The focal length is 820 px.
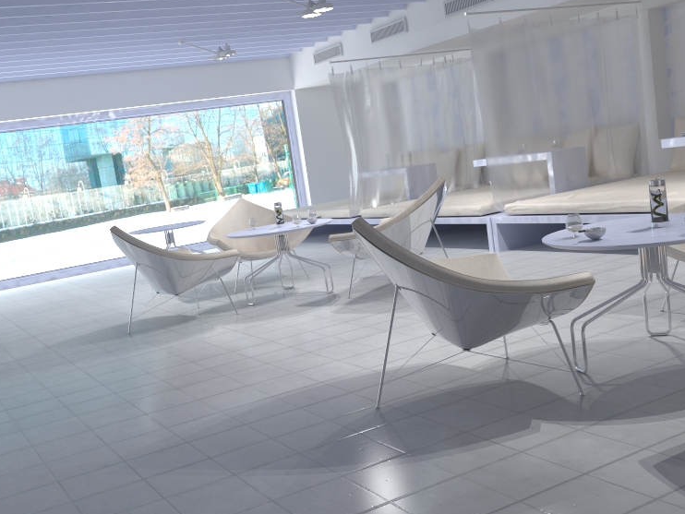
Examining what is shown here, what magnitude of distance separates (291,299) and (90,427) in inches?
108

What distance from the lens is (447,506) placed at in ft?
7.48

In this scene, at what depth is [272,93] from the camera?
38.0 feet

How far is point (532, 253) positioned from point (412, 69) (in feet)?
11.1

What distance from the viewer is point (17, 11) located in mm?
6396

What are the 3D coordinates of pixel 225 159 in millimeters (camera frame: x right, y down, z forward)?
(-1861, -1556, 13003)

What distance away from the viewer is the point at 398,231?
5547 mm

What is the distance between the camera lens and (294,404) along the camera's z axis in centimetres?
343

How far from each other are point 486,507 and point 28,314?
608 centimetres

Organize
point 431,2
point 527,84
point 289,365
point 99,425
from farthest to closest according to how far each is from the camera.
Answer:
point 431,2 → point 527,84 → point 289,365 → point 99,425

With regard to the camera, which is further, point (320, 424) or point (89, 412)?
point (89, 412)

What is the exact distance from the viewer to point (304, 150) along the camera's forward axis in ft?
38.4

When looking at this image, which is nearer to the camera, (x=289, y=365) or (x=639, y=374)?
(x=639, y=374)

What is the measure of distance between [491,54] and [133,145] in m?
6.89

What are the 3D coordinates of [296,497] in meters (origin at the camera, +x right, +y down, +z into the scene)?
(-0.14, 0.73, 2.47)

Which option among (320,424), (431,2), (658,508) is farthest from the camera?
(431,2)

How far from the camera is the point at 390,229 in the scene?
18.1 feet

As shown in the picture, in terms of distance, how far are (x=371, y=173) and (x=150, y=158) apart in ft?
15.5

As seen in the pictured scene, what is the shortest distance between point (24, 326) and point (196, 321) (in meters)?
1.86

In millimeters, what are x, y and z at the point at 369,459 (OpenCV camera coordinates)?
(90, 672, 2708)

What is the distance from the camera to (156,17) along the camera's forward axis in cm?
733

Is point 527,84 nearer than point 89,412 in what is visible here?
No

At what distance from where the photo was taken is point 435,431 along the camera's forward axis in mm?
2888
